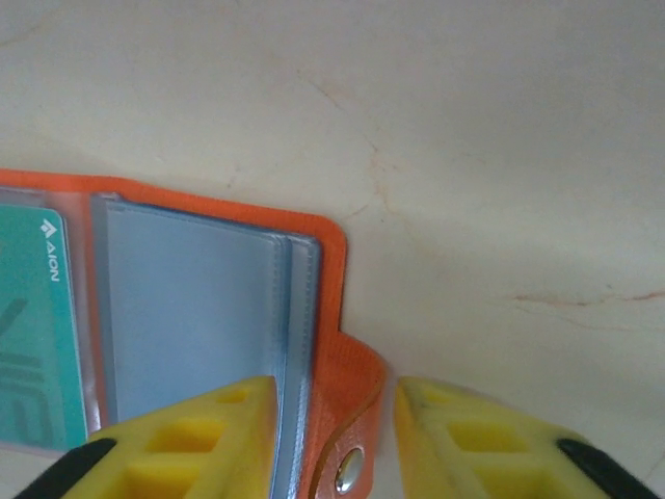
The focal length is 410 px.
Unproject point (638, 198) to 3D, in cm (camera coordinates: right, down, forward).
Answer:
(5.8, -1.0, 7.6)

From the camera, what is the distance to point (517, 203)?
8.4cm

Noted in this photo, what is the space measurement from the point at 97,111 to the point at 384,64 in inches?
3.36

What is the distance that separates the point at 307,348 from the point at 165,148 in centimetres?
6.7

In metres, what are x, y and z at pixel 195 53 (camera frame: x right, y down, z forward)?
(-0.034, -0.049, 0.102)

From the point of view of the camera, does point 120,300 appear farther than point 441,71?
Yes

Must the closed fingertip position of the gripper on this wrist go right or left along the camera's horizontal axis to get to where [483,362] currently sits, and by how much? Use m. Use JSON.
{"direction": "right", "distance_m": 0.035}

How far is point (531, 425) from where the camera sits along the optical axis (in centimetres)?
6.8

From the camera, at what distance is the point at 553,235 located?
0.083 m

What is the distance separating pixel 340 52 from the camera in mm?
89

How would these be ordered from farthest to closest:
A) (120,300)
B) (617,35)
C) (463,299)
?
1. (120,300)
2. (463,299)
3. (617,35)

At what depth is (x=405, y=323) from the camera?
10.0 centimetres

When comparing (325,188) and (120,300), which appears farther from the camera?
(120,300)

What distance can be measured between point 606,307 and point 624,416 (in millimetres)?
25

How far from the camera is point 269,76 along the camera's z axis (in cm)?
9.6

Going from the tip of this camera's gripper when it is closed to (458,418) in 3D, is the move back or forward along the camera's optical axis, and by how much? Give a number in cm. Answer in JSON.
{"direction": "back", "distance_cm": 2.3}

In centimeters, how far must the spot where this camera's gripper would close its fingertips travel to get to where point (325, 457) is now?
1.9

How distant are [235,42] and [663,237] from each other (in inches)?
3.94

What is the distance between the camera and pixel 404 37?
84 mm

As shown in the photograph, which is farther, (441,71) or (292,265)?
(292,265)

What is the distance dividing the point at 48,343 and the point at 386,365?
10.3 centimetres

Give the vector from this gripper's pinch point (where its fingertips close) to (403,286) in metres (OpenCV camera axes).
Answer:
(0.016, -0.025, 0.004)

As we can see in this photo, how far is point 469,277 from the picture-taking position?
0.091 metres

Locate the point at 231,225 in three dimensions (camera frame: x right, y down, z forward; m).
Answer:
(-0.026, -0.006, 0.107)

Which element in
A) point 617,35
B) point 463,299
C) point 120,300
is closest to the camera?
point 617,35

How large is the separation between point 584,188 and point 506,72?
0.027m

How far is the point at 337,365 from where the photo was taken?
10.7 cm
